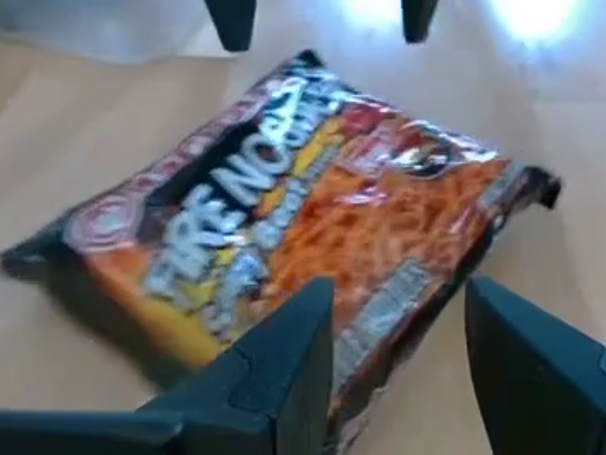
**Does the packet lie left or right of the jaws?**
The packet? left.

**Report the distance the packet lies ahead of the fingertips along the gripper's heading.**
Close to 53 millimeters.

